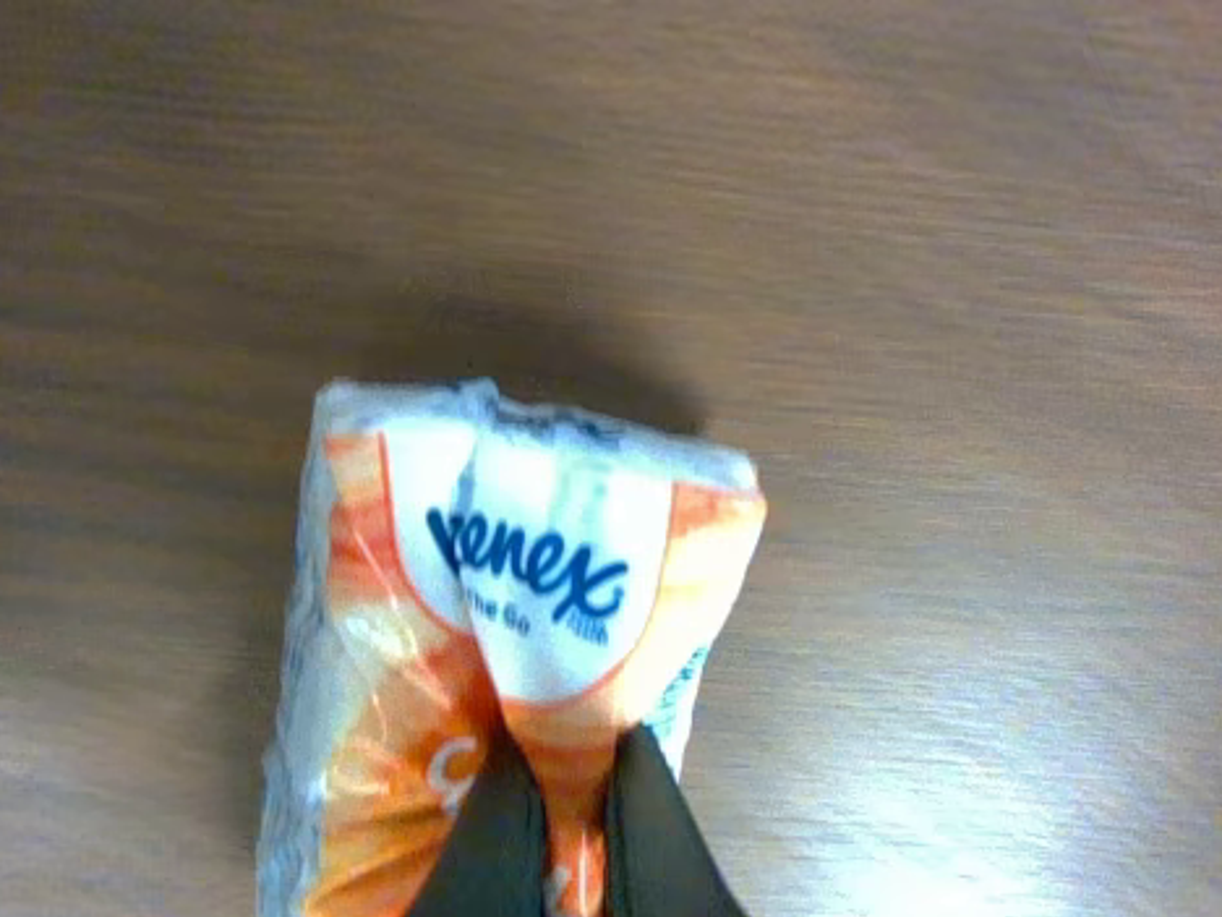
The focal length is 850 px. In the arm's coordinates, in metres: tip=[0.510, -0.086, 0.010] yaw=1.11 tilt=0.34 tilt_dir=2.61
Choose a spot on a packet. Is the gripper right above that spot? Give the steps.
Packet: at (526, 534)
Where the gripper would land: (573, 710)
Offset right in the image ≈ -0.006 m
Offset up in the image ≈ 0.030 m
Image right, in the arm's axes = (cos(yaw), sin(yaw)) = (cos(1.11), sin(1.11)) = (0.445, 0.896)
Image up, in the arm's axes = (-sin(yaw), cos(yaw)) = (-0.896, 0.445)
Move = offset right × image right + offset up × image up = -0.006 × (0.445, 0.896) + 0.030 × (-0.896, 0.445) = (-0.030, 0.008) m
New position = tip + move = (0.510, -0.086) + (-0.030, 0.008) = (0.480, -0.078) m
Distance to move = √((-0.030)² + 0.008²) = 0.031 m
Lined up (within 0.02 m)? 0.031 ≥ 0.02, so no
